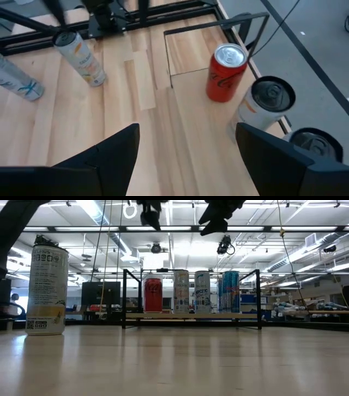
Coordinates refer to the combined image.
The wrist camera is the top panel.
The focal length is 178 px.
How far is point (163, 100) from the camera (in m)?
0.47
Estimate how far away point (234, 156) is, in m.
0.35
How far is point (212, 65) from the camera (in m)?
0.32
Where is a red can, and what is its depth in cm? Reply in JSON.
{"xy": [224, 72], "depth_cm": 30.6}
